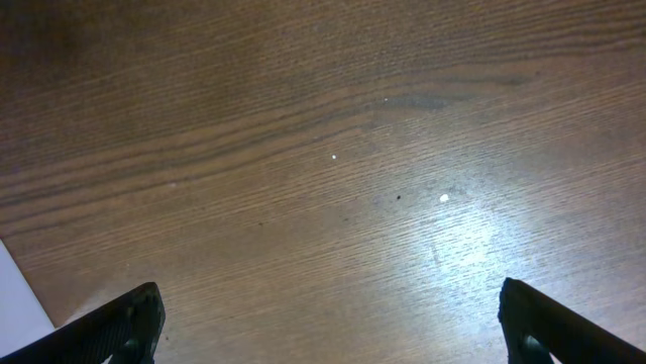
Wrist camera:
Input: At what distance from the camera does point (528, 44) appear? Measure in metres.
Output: 0.195
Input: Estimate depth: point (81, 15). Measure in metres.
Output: 0.172
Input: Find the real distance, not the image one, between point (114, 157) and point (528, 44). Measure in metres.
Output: 0.256
